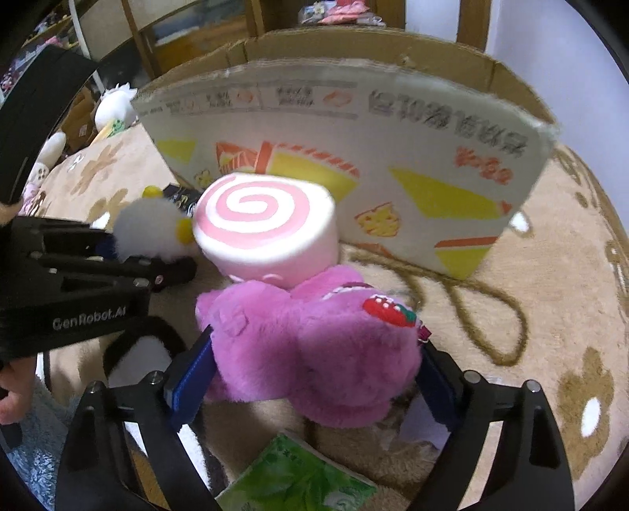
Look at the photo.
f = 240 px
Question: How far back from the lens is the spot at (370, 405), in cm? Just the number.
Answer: 7.9

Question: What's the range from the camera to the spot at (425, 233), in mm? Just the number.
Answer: 107

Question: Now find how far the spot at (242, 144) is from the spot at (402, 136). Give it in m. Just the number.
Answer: 0.075

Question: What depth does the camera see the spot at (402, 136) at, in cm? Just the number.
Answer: 7.1

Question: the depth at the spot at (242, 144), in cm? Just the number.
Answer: 10.6

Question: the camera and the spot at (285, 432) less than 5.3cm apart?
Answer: no

